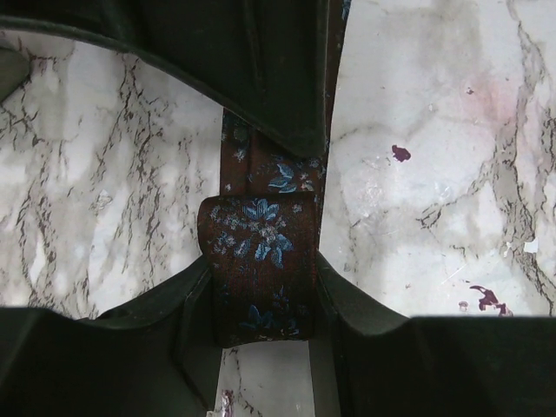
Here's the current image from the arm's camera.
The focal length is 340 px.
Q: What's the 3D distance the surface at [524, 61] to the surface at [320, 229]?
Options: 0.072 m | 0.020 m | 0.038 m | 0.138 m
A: 0.138 m
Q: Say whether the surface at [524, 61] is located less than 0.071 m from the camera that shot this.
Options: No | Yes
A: No
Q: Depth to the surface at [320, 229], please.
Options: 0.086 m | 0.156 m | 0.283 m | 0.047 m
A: 0.156 m
